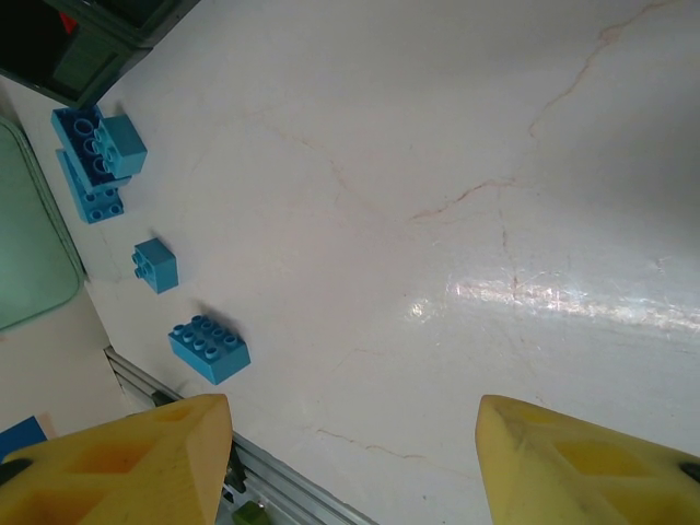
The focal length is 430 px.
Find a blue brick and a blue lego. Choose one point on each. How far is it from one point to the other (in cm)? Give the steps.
Blue brick: pixel (117, 141), depth ≈ 29.8 cm
Blue lego: pixel (202, 343), depth ≈ 31.6 cm
Gap across the image ≈ 15.4 cm
Depth gap = 31.6 - 29.8 = 1.8 cm
Distance = sqrt(gap across the image^2 + depth gap^2) = sqrt(15.4^2 + 1.8^2) = 15.5 cm
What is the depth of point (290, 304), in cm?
25.5
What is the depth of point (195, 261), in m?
0.33
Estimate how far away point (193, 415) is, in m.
0.08
